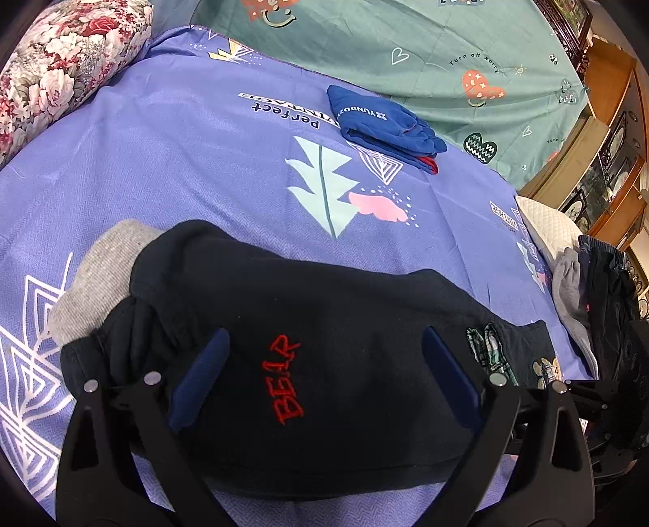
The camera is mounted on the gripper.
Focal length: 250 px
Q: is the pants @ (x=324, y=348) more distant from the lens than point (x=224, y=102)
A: No
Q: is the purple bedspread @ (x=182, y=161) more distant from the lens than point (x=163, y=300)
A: Yes
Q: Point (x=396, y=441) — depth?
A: Roughly 11.4 cm
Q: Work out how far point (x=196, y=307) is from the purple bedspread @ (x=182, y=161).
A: Roughly 16.9 cm
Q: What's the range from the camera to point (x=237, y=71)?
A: Roughly 34.6 cm
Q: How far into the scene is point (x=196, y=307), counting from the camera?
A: Roughly 12.4 cm
